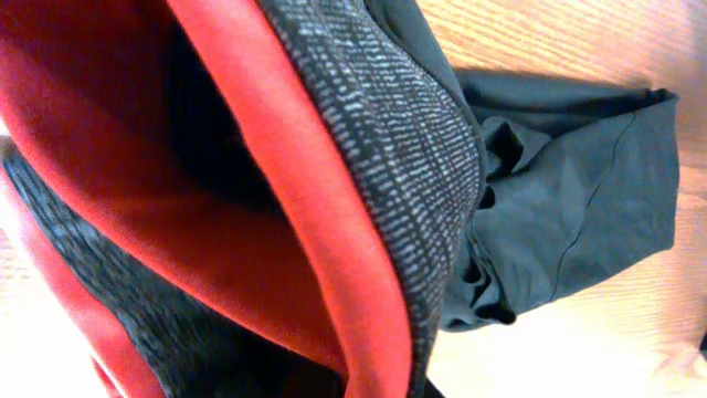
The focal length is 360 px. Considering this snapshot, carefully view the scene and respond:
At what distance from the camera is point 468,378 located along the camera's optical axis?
11.56 inches

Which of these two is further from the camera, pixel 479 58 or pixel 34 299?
pixel 479 58

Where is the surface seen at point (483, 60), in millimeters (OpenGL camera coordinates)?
(90, 99, -253)

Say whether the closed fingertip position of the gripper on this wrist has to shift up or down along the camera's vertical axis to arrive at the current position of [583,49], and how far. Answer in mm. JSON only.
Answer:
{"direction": "up", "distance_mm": 159}

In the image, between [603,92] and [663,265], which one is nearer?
[603,92]

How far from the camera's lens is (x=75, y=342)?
0.17m

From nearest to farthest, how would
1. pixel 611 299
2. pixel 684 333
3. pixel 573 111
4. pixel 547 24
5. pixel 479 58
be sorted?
pixel 479 58 → pixel 547 24 → pixel 573 111 → pixel 611 299 → pixel 684 333

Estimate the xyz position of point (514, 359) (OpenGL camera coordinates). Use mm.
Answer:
(139, -141, -314)

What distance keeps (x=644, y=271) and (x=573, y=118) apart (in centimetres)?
21.1

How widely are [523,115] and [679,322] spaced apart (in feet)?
1.23

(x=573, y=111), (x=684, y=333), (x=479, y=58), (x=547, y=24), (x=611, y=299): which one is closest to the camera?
(x=479, y=58)

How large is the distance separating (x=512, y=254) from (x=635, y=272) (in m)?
0.22

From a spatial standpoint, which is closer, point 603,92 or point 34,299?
point 34,299

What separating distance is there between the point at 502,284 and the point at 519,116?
0.13m

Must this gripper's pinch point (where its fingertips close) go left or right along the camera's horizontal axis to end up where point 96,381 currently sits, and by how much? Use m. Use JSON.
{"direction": "left", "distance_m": 0.131}

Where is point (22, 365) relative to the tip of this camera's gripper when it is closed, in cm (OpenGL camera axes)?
(-15.5, -4.4, -7.2)

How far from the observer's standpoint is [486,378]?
0.993 feet

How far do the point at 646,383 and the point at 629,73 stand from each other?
357 mm

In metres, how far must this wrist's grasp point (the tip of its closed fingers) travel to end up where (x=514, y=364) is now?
0.28

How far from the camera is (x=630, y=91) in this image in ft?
1.07

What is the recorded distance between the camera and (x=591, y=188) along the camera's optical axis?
29.2cm

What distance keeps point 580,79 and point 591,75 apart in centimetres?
1.5

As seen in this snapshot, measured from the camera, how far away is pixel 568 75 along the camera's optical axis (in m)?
0.29

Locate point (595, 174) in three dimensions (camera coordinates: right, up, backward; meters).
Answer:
(0.197, 0.021, -0.293)

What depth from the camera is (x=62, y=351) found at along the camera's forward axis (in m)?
0.17

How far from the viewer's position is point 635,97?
1.064 ft

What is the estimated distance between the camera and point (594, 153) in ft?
0.96
